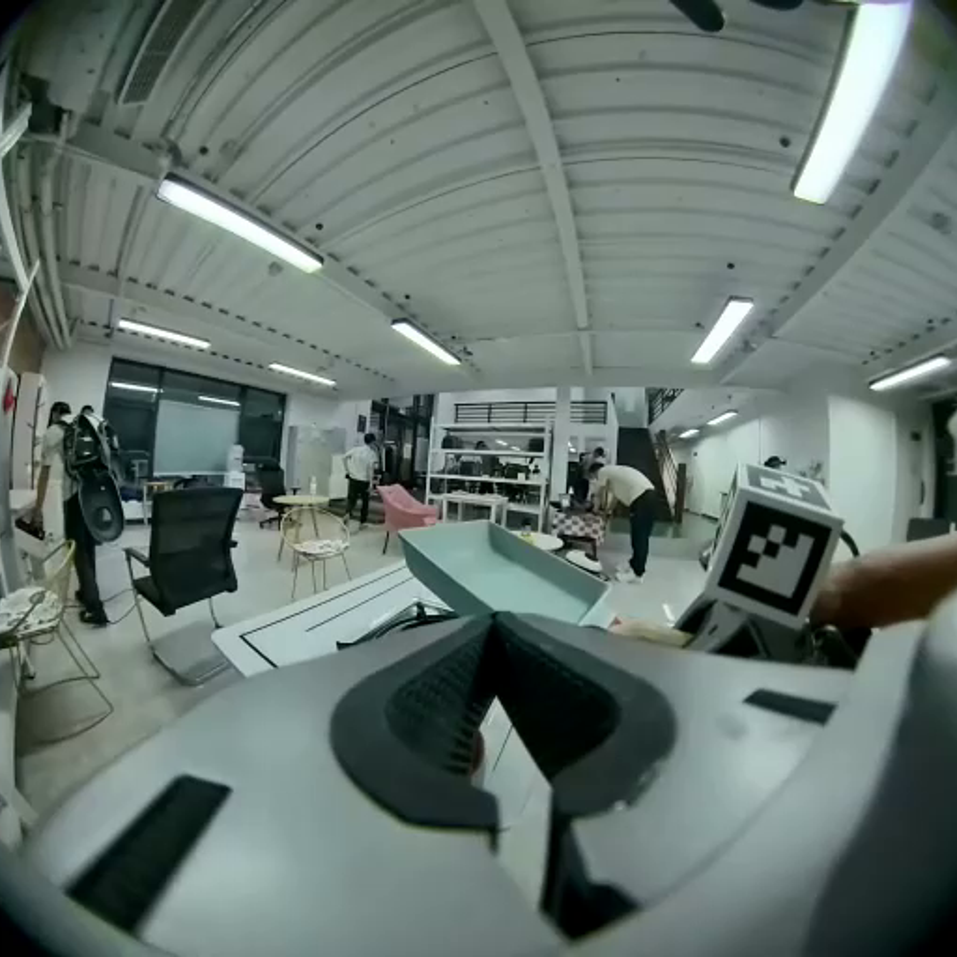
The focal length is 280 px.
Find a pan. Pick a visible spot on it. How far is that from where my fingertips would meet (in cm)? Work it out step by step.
Where the fingertips would meet: at (503, 606), depth: about 11.0 cm
Pan: at (498, 563), depth: about 36.9 cm
Ahead = object depth - fingertip depth = 36.9 - 11.0 = 25.9 cm
Right of the fingertips: about 1.1 cm
Down from the fingertips: about 6.3 cm
Straight-line distance = sqrt(ahead^2 + right^2 + down^2) = sqrt(25.9^2 + 1.1^2 + 6.3^2) = 26.7 cm
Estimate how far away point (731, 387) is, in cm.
332.2
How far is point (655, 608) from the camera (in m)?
2.200
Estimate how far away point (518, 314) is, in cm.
285.5
